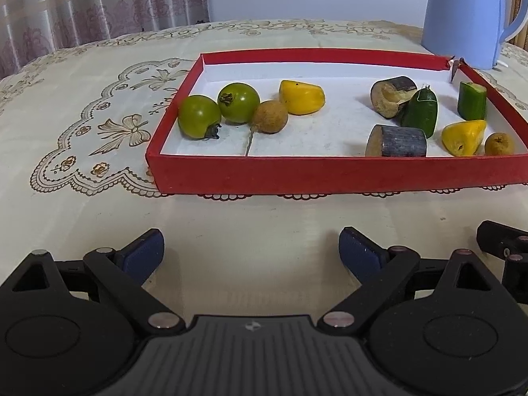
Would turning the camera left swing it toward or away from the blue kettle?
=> away from
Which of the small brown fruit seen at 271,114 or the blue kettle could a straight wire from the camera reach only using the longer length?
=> the blue kettle
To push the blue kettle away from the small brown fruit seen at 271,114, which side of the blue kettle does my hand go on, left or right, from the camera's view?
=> left
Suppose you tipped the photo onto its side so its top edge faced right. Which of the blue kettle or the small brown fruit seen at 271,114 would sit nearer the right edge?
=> the blue kettle
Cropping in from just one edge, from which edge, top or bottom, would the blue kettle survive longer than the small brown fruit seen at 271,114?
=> bottom
